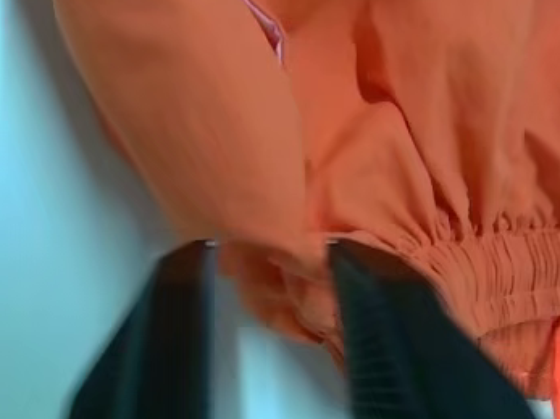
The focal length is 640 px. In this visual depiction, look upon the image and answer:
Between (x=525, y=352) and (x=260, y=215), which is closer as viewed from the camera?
(x=260, y=215)

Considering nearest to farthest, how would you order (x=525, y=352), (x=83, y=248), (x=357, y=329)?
(x=357, y=329) → (x=83, y=248) → (x=525, y=352)

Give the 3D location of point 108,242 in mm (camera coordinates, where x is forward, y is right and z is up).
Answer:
(119, -33, -6)

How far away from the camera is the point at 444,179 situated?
0.141m

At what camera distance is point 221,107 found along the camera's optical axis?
0.317ft

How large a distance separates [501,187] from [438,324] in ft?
0.266

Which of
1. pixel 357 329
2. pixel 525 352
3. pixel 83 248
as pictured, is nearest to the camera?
pixel 357 329

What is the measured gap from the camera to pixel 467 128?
14.5 centimetres

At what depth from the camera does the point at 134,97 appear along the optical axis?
0.327 feet

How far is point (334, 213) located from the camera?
0.413 ft

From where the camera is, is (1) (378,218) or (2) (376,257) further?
(1) (378,218)

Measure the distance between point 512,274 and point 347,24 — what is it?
0.221 feet

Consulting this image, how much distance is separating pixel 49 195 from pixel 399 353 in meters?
0.073

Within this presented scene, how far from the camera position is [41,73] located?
0.117m

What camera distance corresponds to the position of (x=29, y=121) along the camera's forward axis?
11.4 centimetres

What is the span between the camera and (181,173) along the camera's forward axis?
98 mm

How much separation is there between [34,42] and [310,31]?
0.058m

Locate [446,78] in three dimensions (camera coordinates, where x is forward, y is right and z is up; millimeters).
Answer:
(143, 36, 29)

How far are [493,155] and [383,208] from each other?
3.1 centimetres

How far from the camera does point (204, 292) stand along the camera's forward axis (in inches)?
3.15

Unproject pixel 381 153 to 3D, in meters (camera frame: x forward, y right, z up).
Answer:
(0.134, 0.021, 0.011)

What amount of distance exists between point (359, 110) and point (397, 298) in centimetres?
6.7
